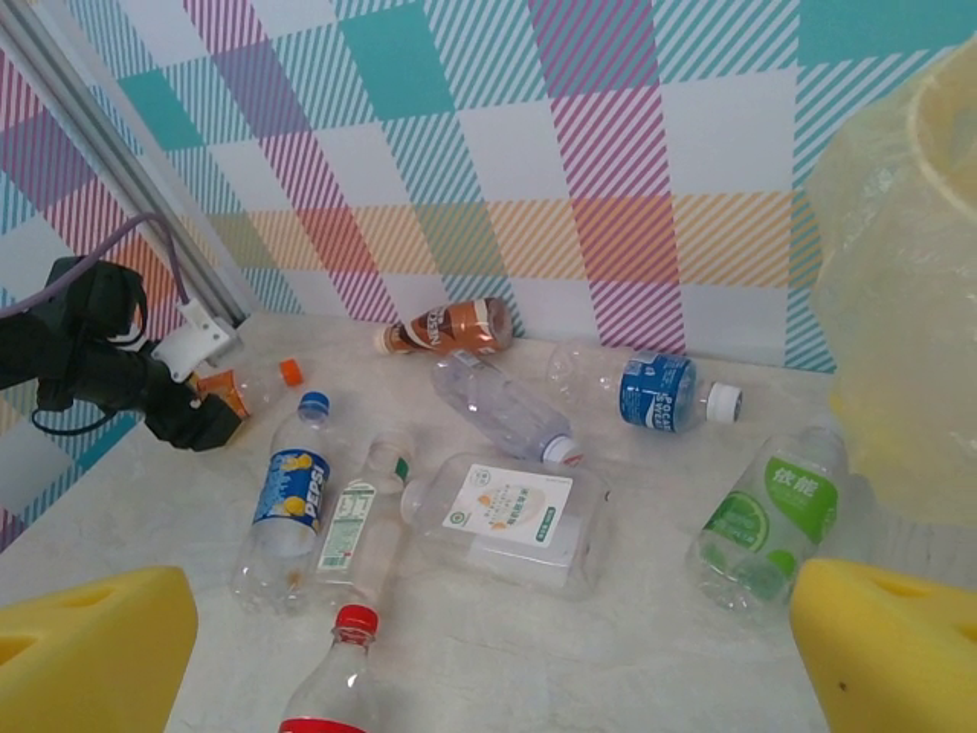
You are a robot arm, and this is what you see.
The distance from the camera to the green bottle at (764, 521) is 372 mm.
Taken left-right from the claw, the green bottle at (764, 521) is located 174 mm right.
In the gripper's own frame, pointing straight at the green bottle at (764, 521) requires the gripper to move down.
